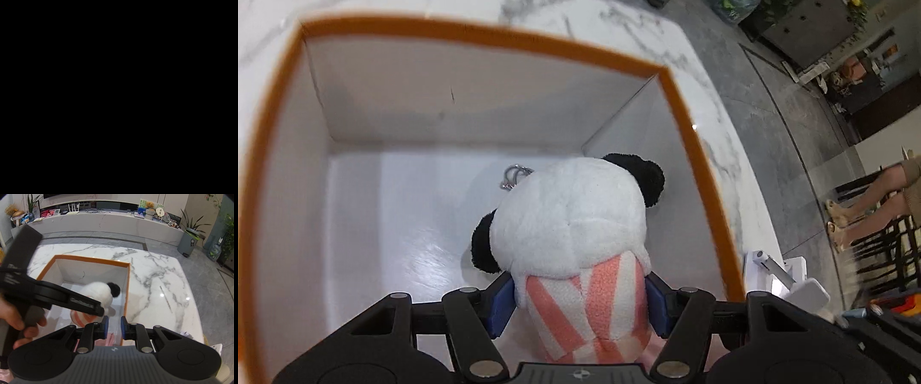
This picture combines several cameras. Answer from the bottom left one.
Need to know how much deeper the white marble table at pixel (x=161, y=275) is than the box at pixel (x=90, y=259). The white marble table at pixel (x=161, y=275) is farther from the camera than the box at pixel (x=90, y=259) by 149 millimeters.
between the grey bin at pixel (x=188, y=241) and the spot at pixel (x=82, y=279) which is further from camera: Of the grey bin at pixel (x=188, y=241) and the spot at pixel (x=82, y=279), the one sitting further away is the grey bin at pixel (x=188, y=241).
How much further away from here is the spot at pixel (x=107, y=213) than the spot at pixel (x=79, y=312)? Measured from the camera, the spot at pixel (x=107, y=213) sits behind the spot at pixel (x=79, y=312) by 1096 millimeters.
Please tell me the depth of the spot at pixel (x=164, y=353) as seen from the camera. Seen from the camera, the spot at pixel (x=164, y=353) lies at a depth of 49 millimeters.
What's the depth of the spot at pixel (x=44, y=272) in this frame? The scene depth at the spot at pixel (x=44, y=272) is 231 millimeters.
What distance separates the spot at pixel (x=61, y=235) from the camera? The spot at pixel (x=61, y=235) has a depth from the camera of 1383 millimeters.
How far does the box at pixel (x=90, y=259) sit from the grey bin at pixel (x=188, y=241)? The grey bin at pixel (x=188, y=241) and the box at pixel (x=90, y=259) sit about 1551 millimeters from each other.
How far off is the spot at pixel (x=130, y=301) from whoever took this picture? In camera coordinates, the spot at pixel (x=130, y=301) has a depth of 330 millimeters.
